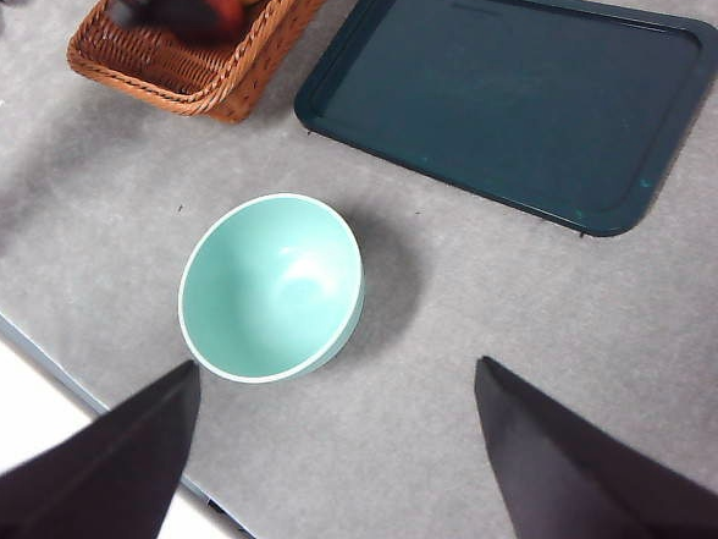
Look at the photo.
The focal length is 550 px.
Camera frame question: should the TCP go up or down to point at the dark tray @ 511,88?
Up
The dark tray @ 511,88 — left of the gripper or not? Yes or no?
No
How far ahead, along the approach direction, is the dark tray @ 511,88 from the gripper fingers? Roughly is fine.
30 centimeters
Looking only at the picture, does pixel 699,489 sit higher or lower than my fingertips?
Lower
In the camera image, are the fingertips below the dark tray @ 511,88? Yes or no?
Yes
